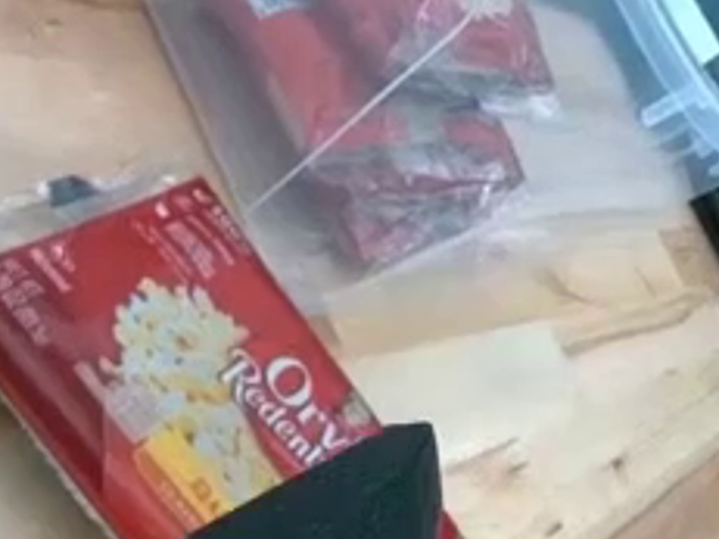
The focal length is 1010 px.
1. Camera distance of the spot at (633, 88)?
I'd say 9.7 inches.
2. Camera distance of the spot at (704, 415)?
I'd say 22.0 inches.
3. Camera distance of the spot at (502, 225)?
I'd say 11.7 inches.
4. Camera distance of the spot at (228, 291)?
I'd say 11.4 inches.
5. Camera distance of the spot at (708, 129)?
I'd say 9.7 inches.
6. Camera distance of the spot at (35, 35)?
I'd say 12.3 inches.
7. Between the spot at (708, 129) and the spot at (228, 291), how far is it?
My estimate is 5.3 inches.
